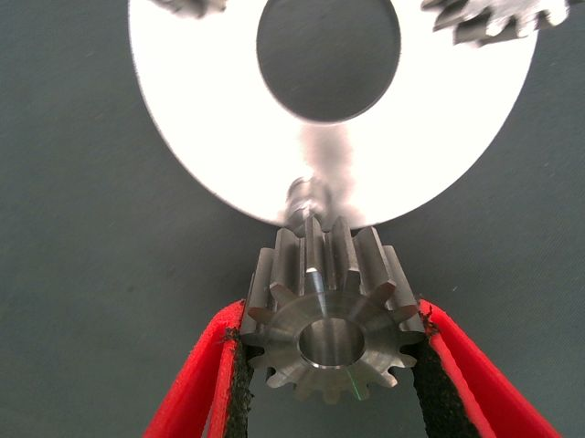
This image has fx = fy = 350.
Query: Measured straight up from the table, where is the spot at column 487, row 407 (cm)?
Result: 9.5 cm.
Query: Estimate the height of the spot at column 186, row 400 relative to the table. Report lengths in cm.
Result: 9.9 cm.
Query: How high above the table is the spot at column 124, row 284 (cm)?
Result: 0.0 cm.
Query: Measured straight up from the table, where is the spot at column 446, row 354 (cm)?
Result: 8.7 cm.
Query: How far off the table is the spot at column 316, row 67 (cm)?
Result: 0.0 cm.
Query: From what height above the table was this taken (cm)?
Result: 14.4 cm.
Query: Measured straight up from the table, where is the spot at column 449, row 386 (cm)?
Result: 9.3 cm.
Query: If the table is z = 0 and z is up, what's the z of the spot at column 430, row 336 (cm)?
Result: 8.2 cm.
